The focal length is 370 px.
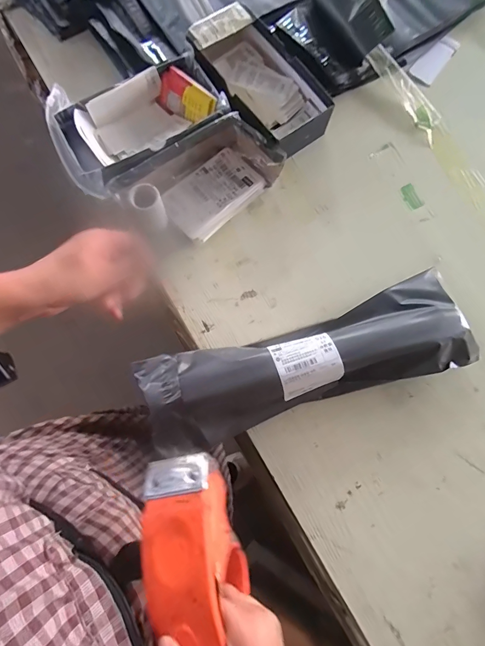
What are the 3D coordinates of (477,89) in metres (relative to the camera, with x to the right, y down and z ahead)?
(0.390, -0.388, 0.608)

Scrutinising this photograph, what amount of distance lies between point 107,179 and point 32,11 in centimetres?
38.0

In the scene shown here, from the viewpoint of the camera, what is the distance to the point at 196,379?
435 mm

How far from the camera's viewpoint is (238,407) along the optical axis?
43.6cm

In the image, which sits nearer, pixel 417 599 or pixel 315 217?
pixel 417 599

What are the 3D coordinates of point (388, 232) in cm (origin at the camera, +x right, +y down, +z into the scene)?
(21.7, -13.4, 54.3)

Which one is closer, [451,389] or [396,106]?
[451,389]

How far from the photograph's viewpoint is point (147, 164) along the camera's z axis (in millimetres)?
498

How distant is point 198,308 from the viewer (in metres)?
0.507

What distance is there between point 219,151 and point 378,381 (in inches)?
15.76

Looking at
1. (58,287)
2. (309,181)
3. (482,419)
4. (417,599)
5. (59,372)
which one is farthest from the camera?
(59,372)

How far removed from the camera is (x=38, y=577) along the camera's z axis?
23.0 centimetres

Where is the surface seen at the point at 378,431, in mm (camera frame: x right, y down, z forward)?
(178, 141, 476)

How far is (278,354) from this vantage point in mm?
440

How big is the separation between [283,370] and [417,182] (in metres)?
0.369

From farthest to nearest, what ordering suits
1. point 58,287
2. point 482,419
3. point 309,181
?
point 309,181, point 482,419, point 58,287

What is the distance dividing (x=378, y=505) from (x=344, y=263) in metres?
0.322

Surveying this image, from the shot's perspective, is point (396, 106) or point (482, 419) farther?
point (396, 106)

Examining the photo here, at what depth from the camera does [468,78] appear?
60.8 centimetres

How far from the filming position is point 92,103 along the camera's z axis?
20.49 inches

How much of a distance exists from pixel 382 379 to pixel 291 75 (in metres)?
0.462

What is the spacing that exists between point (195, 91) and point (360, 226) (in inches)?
11.94

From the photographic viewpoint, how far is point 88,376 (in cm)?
102.8
